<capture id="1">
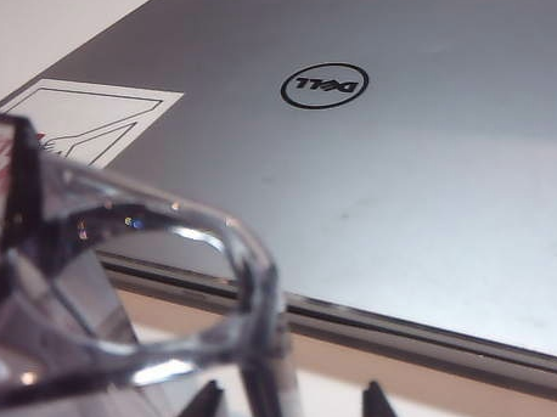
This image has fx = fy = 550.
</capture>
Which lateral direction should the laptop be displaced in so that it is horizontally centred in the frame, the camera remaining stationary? left
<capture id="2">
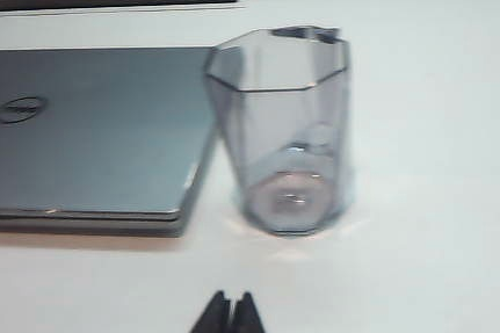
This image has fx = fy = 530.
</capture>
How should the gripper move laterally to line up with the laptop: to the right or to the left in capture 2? left
